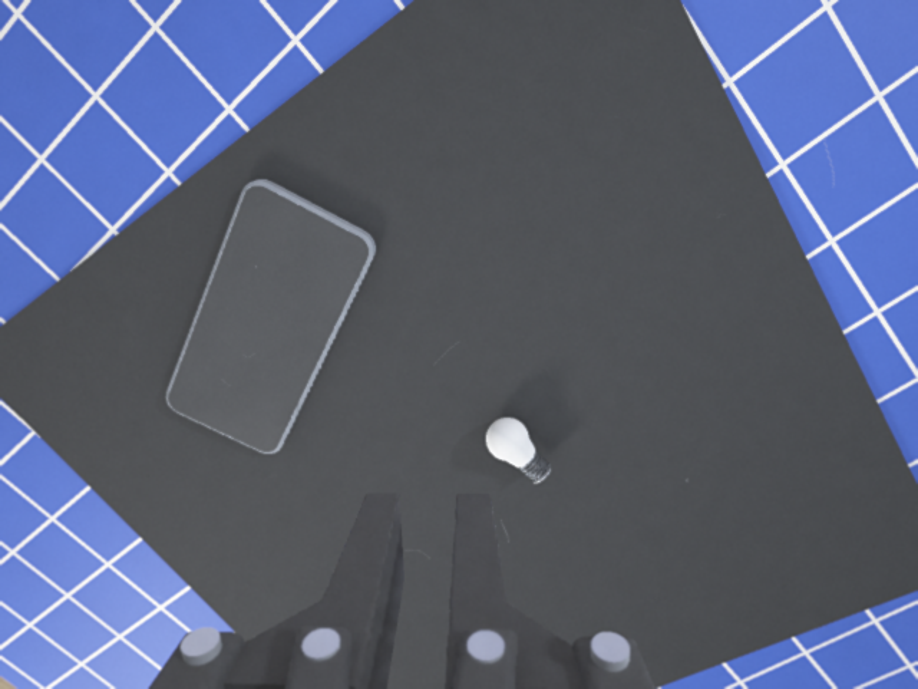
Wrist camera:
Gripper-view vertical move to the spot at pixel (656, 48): up
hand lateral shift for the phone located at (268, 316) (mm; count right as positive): -100
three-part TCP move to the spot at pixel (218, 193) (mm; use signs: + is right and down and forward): (-121, -30, 221)
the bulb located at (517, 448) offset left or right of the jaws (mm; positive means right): 29
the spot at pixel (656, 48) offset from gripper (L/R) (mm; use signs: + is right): 83
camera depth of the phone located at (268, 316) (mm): 331
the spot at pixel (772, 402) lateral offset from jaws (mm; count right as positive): 163
